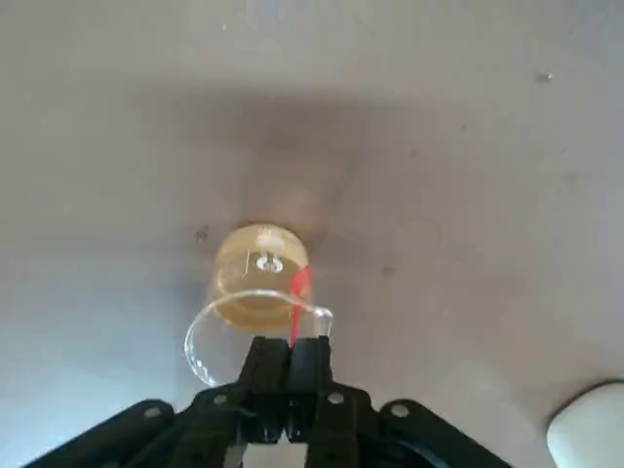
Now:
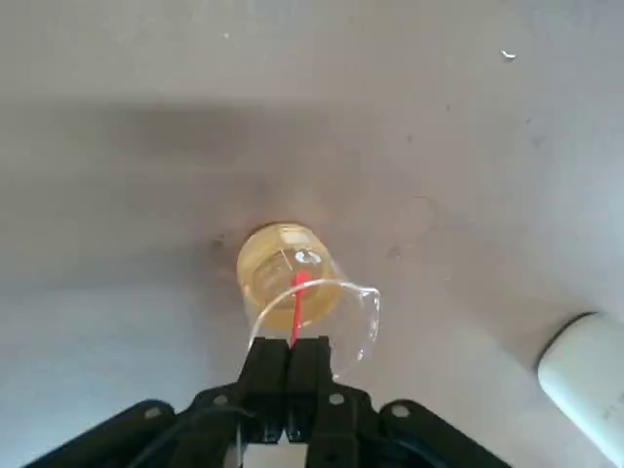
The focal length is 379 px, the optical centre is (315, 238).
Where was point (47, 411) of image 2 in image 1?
[33, 362]
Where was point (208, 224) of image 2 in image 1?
[192, 213]
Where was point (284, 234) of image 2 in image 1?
[259, 236]
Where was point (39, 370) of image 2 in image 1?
[29, 323]
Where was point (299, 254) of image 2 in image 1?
[262, 260]
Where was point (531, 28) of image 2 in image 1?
[578, 46]
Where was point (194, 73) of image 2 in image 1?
[189, 61]
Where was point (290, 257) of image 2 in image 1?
[252, 261]
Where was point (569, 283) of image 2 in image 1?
[598, 342]
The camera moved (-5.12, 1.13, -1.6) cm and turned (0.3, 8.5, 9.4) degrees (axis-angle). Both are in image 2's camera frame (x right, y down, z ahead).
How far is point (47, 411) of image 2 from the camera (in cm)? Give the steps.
In image 1: (33, 362)
Lens distortion: small
With the camera's turn undone = (33, 362) rotated by (-0.3, -8.5, -9.4) degrees = (-37, 436)
Parallax in x = -37 - 47 = -84 px
Pixels from centre = -37 - 315 = -352 px
Depth = (focal length · move right - pixels from centre · move ahead) / parallax = (379 · (-5.12) - (-352) · (-1.6)) / (-84) = (-1940.48 - 563.2) / (-84) = -2503.68 / (-84) = 29.8 cm
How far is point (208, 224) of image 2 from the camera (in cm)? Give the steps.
In image 1: (192, 213)
Lens distortion: small
With the camera's turn undone = (192, 213) rotated by (-0.3, -8.5, -9.4) degrees = (124, 240)
Parallax in x = 124 - 208 = -84 px
Pixels from centre = 124 - 315 = -191 px
Depth = (focal length · move right - pixels from centre · move ahead) / parallax = (379 · (-5.12) - (-191) · (-1.6)) / (-84) = (-1940.48 - 305.6) / (-84) = -2246.08 / (-84) = 26.7 cm
